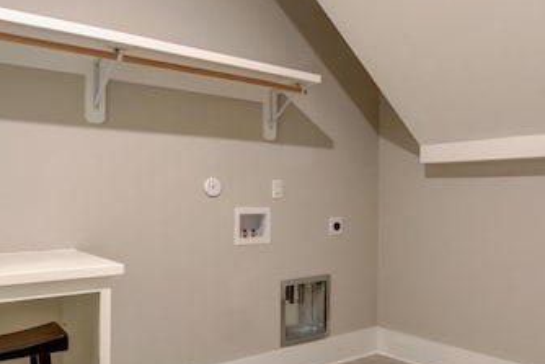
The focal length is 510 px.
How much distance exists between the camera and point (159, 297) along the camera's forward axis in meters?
2.57

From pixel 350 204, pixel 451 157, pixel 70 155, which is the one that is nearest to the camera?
pixel 70 155

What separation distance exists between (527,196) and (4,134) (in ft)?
8.16

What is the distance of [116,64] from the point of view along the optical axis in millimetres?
2338

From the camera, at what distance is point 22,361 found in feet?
7.31

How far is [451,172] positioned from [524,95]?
85 cm

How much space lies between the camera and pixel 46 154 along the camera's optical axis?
230 centimetres

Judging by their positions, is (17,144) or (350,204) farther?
(350,204)

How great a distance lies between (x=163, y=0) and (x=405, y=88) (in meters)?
1.30

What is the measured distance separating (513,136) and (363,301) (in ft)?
5.00

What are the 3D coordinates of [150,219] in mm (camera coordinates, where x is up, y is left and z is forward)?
(-186, 574, 2543)

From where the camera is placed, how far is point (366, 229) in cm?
341

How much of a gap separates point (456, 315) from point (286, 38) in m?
1.95

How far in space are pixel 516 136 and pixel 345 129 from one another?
1.14 meters

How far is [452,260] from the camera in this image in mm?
2964

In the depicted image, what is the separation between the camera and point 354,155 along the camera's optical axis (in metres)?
3.33

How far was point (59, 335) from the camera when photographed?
1.69 metres

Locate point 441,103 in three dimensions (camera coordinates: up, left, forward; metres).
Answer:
(0.42, -0.91, 2.62)

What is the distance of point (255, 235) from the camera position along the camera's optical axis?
9.45 ft

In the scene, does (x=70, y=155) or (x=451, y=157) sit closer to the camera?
(x=70, y=155)

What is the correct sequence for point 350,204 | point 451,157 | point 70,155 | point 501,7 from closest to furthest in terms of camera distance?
point 501,7 → point 70,155 → point 451,157 → point 350,204

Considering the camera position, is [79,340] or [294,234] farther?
[294,234]

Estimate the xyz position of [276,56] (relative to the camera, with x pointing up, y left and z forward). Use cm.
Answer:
(73, -4, 299)
